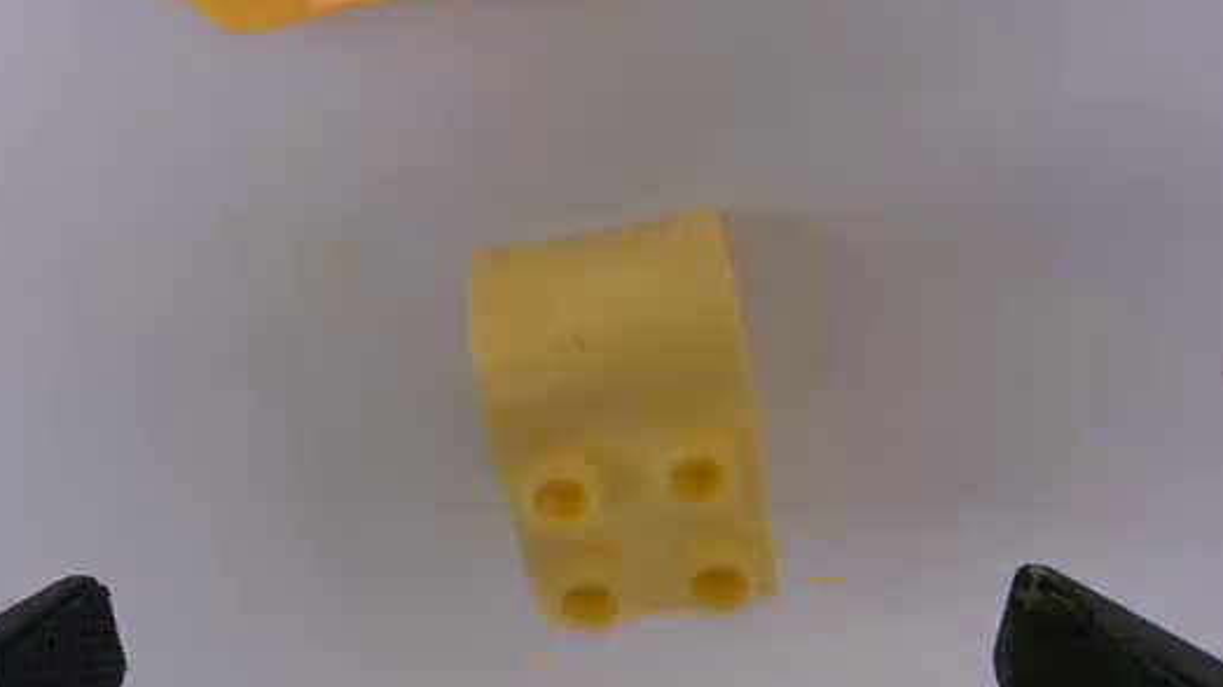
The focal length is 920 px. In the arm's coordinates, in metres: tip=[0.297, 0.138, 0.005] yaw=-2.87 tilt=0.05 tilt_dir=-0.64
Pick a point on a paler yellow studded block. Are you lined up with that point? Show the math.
Paler yellow studded block: pixel (606, 337)
Where the gripper would land: (560, 517)
Gap right in the image: about 0.005 m
Gap up in the image: about 0.021 m
Image right, in the arm's axes = (cos(yaw), sin(yaw)) = (cos(-2.87), sin(-2.87)) = (-0.963, -0.268)
Image up, in the arm's axes = (-sin(yaw), cos(yaw)) = (0.268, -0.963)
Move = gap right * image right + gap up * image up = 0.005 * (-0.963, -0.268) + 0.021 * (0.268, -0.963) = (0.001, -0.022) m
New position = tip + move = (0.297, 0.138) + (0.001, -0.022) = (0.298, 0.116) m
Distance to move = sqrt(0.001^2 + (-0.022)^2) = 0.022 m
Lined up (within 0.02 m)? 0.022 >= 0.02, so no
